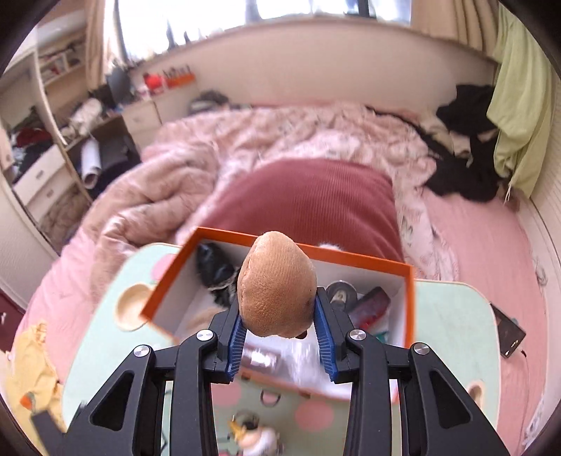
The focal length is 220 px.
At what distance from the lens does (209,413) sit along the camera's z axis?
4.5 centimetres

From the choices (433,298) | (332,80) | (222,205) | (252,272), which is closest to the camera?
(252,272)

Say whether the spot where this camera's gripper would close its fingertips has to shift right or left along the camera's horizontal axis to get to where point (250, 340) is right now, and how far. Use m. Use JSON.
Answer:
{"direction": "left", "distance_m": 0.031}

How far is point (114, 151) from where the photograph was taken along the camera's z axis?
3.812ft

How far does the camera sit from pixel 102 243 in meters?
0.349

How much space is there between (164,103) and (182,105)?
0.136m

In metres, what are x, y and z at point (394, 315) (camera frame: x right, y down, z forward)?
(0.112, 0.075, 0.179)

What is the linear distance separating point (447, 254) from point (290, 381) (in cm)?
46.5

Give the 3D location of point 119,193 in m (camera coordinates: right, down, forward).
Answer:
(-0.388, -0.109, 0.413)

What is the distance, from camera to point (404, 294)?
17.2 cm

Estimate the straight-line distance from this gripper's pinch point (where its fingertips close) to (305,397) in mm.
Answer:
120

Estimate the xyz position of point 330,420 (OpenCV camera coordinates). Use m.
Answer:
(0.048, 0.167, 0.141)

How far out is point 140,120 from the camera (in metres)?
0.967

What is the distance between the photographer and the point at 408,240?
0.415m

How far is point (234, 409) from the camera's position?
0.156 metres

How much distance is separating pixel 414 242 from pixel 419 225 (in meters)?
0.059

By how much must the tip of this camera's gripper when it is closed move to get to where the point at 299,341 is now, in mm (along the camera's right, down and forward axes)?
(20, 67, 71)

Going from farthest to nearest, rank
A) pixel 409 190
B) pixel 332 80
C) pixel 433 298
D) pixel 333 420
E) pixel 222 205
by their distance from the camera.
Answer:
pixel 332 80
pixel 409 190
pixel 222 205
pixel 433 298
pixel 333 420

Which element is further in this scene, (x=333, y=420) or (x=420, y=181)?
(x=420, y=181)

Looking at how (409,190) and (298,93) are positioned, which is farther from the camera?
(298,93)

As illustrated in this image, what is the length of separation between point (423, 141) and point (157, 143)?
1.144 metres

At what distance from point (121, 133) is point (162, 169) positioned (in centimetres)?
119.8

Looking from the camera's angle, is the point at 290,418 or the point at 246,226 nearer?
the point at 290,418

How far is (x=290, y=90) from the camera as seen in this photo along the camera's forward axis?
100.5 cm

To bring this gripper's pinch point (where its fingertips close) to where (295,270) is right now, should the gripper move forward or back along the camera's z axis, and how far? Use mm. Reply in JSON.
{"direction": "back", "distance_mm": 30}

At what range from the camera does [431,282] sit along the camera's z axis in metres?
0.228

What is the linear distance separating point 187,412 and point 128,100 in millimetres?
1865
